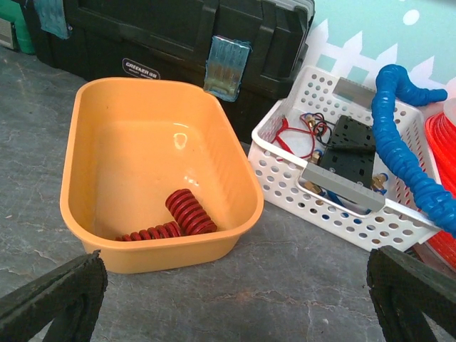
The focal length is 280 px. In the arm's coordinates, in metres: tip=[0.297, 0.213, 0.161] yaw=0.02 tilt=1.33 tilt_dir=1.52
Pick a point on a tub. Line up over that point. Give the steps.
Tub: pixel (160, 258)
Spot straight below the gripper: below the picture
Error right in the picture ≈ -0.027 m
Error up in the picture ≈ 0.066 m
Picture right, in the arm's axes = (cos(yaw), sin(yaw)) = (cos(0.02), sin(0.02)) = (1.000, 0.020)
Picture up, in the arm's axes = (-sin(yaw), cos(yaw)) = (-0.020, 1.000)
Move = error right * picture right + error up * picture up = -0.027 * (1.000, 0.020) + 0.066 * (-0.020, 1.000) = (-0.028, 0.065) m
New position = tip + move = (0.297, 0.213) + (-0.028, 0.065) = (0.269, 0.278) m
Distance to move = sqrt((-0.028)^2 + 0.065^2) = 0.071 m
Already lined up (within 0.02 m)? 0.071 >= 0.02, so no
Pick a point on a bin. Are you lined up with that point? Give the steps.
Bin: pixel (77, 178)
Spot straight below the gripper: below the picture
Error right in the picture ≈ -0.110 m
Error up in the picture ≈ 0.121 m
Picture right, in the arm's axes = (cos(yaw), sin(yaw)) = (cos(0.02), sin(0.02)) = (1.000, 0.020)
Picture up, in the arm's axes = (-sin(yaw), cos(yaw)) = (-0.020, 1.000)
Move = error right * picture right + error up * picture up = -0.110 * (1.000, 0.020) + 0.121 * (-0.020, 1.000) = (-0.112, 0.119) m
New position = tip + move = (0.297, 0.213) + (-0.112, 0.119) = (0.185, 0.332) m
Distance to move = sqrt((-0.112)^2 + 0.119^2) = 0.163 m
Lined up (within 0.02 m)? 0.163 >= 0.02, so no
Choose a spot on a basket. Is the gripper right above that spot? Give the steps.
Basket: pixel (342, 214)
Spot straight below the gripper: below the picture
Error right in the picture ≈ 0.153 m
Error up in the picture ≈ 0.144 m
Picture right, in the arm's axes = (cos(yaw), sin(yaw)) = (cos(0.02), sin(0.02)) = (1.000, 0.020)
Picture up, in the arm's axes = (-sin(yaw), cos(yaw)) = (-0.020, 1.000)
Move = error right * picture right + error up * picture up = 0.153 * (1.000, 0.020) + 0.144 * (-0.020, 1.000) = (0.150, 0.147) m
New position = tip + move = (0.297, 0.213) + (0.150, 0.147) = (0.447, 0.360) m
Distance to move = sqrt(0.150^2 + 0.147^2) = 0.210 m
Lined up (within 0.02 m)? 0.210 >= 0.02, so no
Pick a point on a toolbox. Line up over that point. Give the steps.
Toolbox: pixel (178, 35)
Spot straight below the gripper: below the picture
Error right in the picture ≈ -0.059 m
Error up in the picture ≈ 0.312 m
Picture right, in the arm's axes = (cos(yaw), sin(yaw)) = (cos(0.02), sin(0.02)) = (1.000, 0.020)
Picture up, in the arm's axes = (-sin(yaw), cos(yaw)) = (-0.020, 1.000)
Move = error right * picture right + error up * picture up = -0.059 * (1.000, 0.020) + 0.312 * (-0.020, 1.000) = (-0.065, 0.311) m
New position = tip + move = (0.297, 0.213) + (-0.065, 0.311) = (0.232, 0.524) m
Distance to move = sqrt((-0.065)^2 + 0.311^2) = 0.318 m
Already lined up (within 0.02 m)? 0.318 >= 0.02, so no
